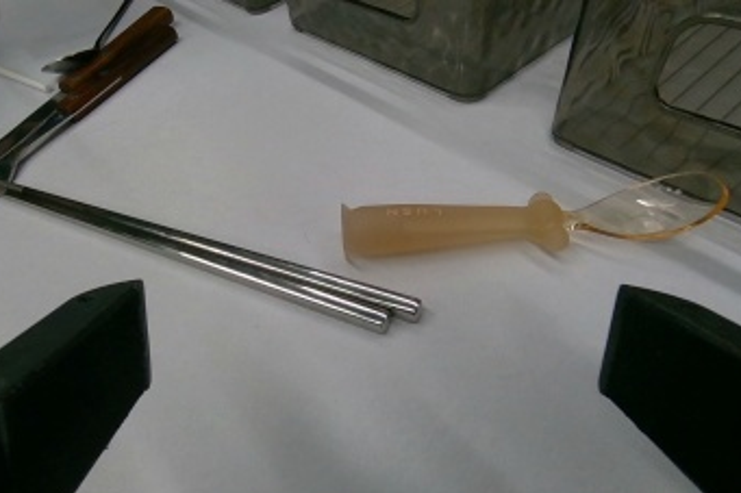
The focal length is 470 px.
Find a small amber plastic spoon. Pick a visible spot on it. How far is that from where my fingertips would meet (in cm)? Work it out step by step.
Where the fingertips would meet: at (362, 297), depth ~ 11.2 cm
Small amber plastic spoon: at (659, 207), depth ~ 17.3 cm
Ahead = object depth - fingertip depth = 17.3 - 11.2 = 6.1 cm
Right of the fingertips ~ 11.5 cm
Down from the fingertips ~ -2.9 cm
Total distance = sqrt(ahead**2 + right**2 + down**2) = sqrt(6.1**2 + 11.5**2 + (-2.9)**2) = 13.3 cm
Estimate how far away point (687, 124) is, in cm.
16.0
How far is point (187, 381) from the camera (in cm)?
15.7
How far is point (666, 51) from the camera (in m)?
0.153
